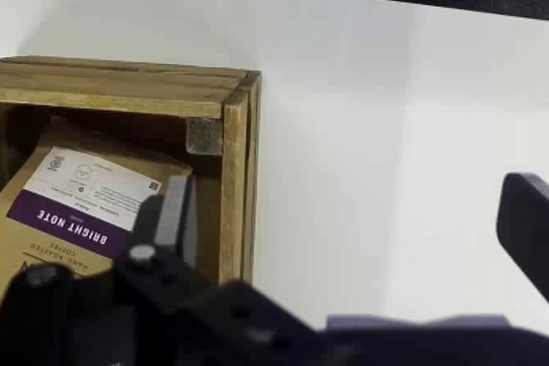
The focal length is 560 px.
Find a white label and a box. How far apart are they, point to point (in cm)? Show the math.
White label: at (77, 179), depth ≈ 43.1 cm
Box: at (182, 110), depth ≈ 33.1 cm
Difference in the image plane ≈ 10.4 cm
Depth difference = 43.1 − 33.1 = 10.0 cm
Distance = √(difference in the image plane² + depth difference²) = √(10.4² + 10.0²) = 14.4 cm
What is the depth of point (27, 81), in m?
0.374
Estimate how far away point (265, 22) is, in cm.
45.2
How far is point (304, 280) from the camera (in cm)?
49.9
